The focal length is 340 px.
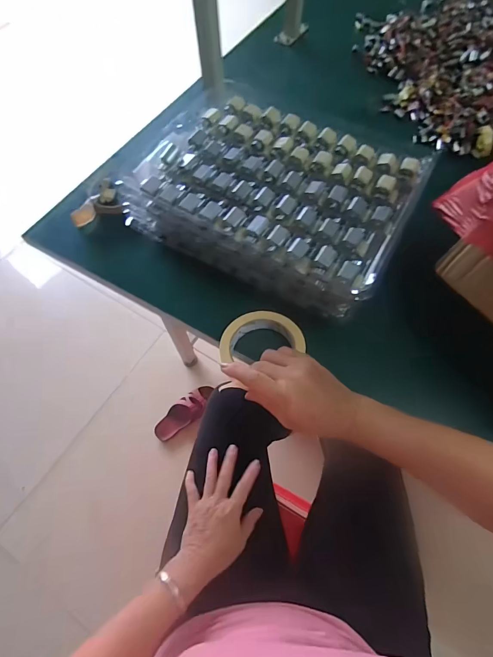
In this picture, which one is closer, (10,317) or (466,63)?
(466,63)

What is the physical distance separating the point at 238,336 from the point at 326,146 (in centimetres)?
30.1

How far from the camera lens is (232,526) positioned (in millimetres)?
445

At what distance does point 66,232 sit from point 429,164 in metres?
0.537

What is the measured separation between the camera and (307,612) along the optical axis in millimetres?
405

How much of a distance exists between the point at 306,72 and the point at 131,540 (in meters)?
1.279

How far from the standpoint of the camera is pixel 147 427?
109.4cm

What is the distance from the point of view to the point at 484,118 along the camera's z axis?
0.592m

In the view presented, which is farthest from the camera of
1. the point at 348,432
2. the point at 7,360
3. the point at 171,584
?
the point at 7,360

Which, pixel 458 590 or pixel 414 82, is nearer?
pixel 458 590

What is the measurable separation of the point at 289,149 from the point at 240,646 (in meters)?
0.551

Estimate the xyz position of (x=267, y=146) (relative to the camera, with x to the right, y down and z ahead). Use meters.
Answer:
(0.030, -0.257, 0.478)

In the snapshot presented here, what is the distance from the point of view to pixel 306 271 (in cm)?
39.2

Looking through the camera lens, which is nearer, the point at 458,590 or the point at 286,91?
the point at 458,590

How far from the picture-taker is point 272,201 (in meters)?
0.428

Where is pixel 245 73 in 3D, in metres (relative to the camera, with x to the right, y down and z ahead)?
(-0.002, -0.544, 0.718)

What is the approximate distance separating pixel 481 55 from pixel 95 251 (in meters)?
0.846

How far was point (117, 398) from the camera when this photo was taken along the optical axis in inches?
44.46

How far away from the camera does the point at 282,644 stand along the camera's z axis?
0.285 meters

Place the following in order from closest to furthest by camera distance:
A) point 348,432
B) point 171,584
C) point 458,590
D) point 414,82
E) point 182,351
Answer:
1. point 348,432
2. point 171,584
3. point 458,590
4. point 414,82
5. point 182,351

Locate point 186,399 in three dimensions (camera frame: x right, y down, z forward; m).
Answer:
(-0.192, 0.228, 1.088)

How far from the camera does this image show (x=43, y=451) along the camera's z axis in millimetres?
1334

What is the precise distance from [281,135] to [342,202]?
0.156 metres
